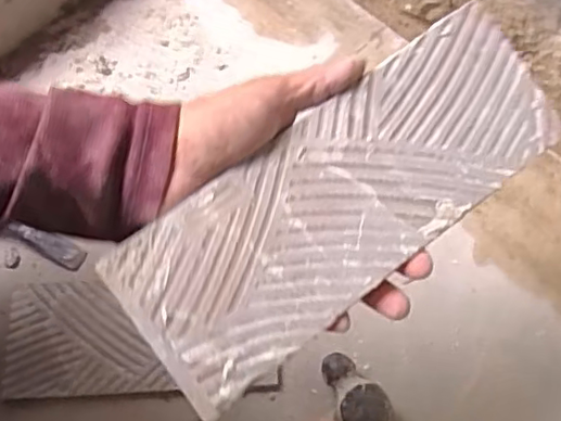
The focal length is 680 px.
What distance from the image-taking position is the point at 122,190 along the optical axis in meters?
0.334

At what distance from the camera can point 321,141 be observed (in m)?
0.358

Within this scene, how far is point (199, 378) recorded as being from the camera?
341 mm

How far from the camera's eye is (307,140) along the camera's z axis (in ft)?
1.165

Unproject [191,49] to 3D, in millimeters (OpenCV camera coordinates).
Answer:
(-92, -167, 691)

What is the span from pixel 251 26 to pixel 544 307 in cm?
39.1

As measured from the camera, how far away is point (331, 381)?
22.25 inches

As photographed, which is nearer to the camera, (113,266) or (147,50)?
(113,266)

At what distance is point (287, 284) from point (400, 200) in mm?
76

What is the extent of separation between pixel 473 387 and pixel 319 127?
1.106 ft

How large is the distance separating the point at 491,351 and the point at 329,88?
34.7cm

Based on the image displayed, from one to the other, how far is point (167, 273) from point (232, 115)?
0.279 feet

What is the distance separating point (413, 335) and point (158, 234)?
0.333m

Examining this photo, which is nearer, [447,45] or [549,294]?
[447,45]

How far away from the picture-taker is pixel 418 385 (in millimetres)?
593

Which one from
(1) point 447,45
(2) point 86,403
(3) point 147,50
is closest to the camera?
(1) point 447,45

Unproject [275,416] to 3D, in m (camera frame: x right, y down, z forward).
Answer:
(-0.005, 0.168, 0.577)

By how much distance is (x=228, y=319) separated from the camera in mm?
345

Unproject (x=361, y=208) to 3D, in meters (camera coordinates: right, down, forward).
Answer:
(0.043, -0.002, 0.363)

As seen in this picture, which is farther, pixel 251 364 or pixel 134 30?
pixel 134 30

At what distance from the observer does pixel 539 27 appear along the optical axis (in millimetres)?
593

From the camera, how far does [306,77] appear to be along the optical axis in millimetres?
348

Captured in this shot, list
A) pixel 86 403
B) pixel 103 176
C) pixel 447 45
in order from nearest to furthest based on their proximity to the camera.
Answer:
pixel 103 176
pixel 447 45
pixel 86 403
